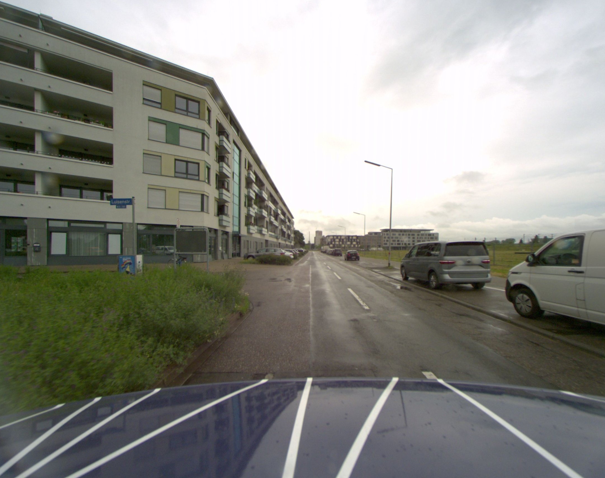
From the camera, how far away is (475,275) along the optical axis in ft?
28.9

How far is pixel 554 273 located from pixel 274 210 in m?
63.7

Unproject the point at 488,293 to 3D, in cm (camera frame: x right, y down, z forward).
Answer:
(676, 196, 888)

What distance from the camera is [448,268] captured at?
8.90 meters

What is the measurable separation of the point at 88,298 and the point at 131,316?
2834 mm

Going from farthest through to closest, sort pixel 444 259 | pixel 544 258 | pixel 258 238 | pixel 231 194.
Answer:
pixel 258 238 > pixel 231 194 > pixel 444 259 > pixel 544 258

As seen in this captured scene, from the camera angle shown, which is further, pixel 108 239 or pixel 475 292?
pixel 108 239

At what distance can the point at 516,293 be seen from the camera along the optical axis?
5838 millimetres

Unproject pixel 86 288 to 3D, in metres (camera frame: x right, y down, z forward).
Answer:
(-4.83, 1.12, 5.77)

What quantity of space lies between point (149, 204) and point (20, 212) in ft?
24.2

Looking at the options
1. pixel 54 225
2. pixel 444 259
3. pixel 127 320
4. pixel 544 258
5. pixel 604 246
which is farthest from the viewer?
pixel 54 225

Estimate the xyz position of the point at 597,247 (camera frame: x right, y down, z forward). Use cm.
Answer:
(502, 16, 415)

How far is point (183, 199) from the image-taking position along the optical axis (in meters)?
22.8

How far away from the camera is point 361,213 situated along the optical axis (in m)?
50.7

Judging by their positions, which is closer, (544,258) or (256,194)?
(544,258)

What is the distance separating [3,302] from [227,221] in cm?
2347

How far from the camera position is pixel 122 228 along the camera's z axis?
66.9 feet

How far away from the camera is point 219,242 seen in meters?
27.0

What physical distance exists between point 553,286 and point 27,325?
8.26 metres

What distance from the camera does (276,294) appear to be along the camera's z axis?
9036 mm

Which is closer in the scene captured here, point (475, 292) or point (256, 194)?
point (475, 292)

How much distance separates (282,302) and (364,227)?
147ft

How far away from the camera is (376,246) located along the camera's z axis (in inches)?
2222
